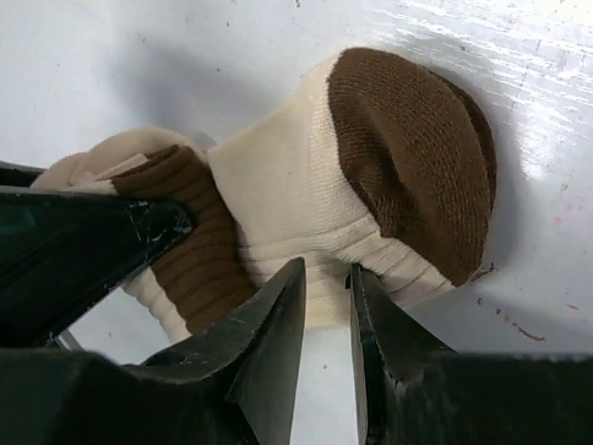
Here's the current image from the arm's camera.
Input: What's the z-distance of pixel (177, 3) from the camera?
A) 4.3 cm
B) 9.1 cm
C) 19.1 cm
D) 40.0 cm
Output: C
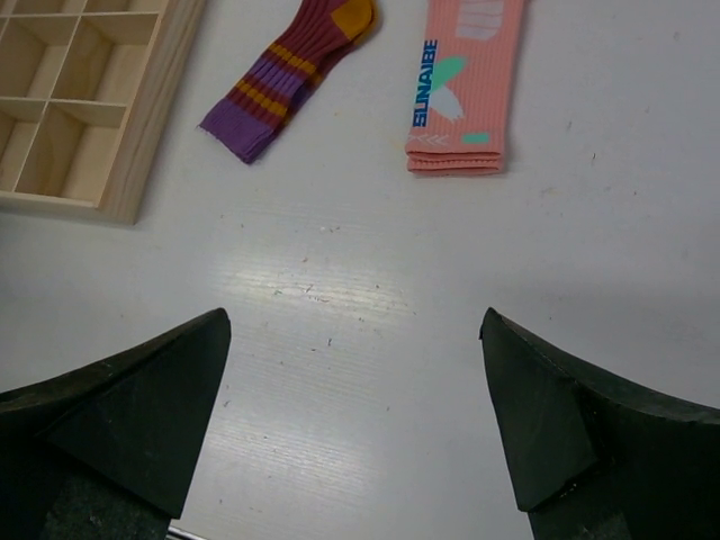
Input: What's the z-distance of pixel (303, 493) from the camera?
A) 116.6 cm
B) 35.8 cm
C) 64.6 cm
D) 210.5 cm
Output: B
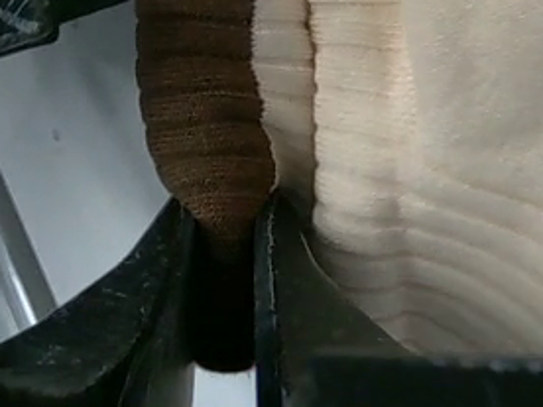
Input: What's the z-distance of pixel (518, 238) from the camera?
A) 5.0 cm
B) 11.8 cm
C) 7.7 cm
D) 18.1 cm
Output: B
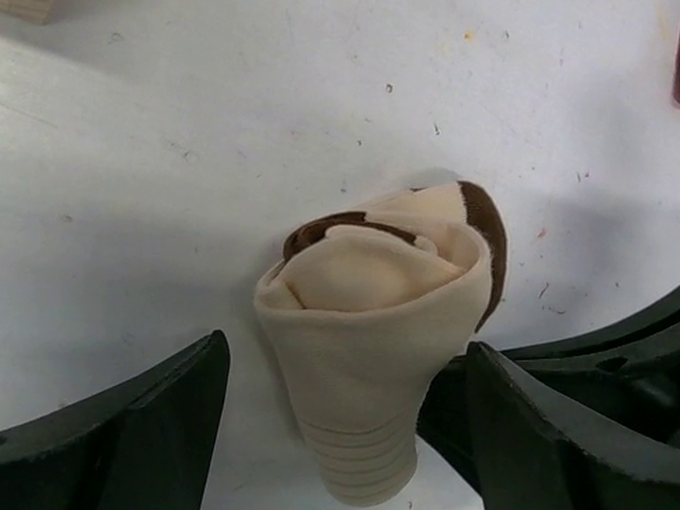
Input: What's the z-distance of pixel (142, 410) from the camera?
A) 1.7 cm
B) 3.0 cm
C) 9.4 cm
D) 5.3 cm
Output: C
